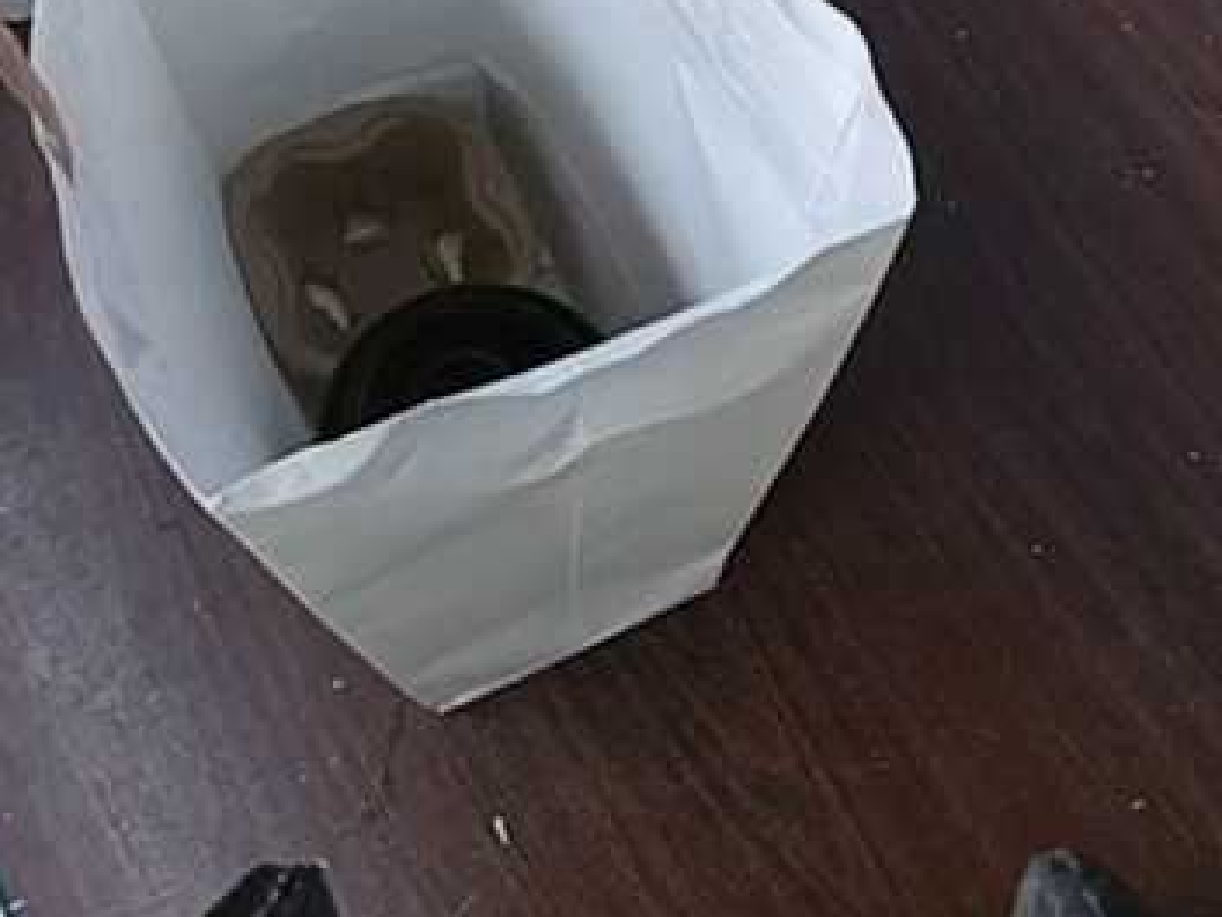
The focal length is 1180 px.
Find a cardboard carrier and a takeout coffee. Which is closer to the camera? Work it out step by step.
Cardboard carrier: at (362, 227), depth ≈ 46.5 cm
Takeout coffee: at (449, 349), depth ≈ 32.2 cm
Depths: 32.2 < 46.5
Answer: takeout coffee
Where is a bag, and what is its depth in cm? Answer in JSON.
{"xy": [536, 488], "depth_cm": 20.1}
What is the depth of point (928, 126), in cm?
50.5
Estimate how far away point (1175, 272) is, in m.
0.483
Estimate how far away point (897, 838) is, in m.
0.380
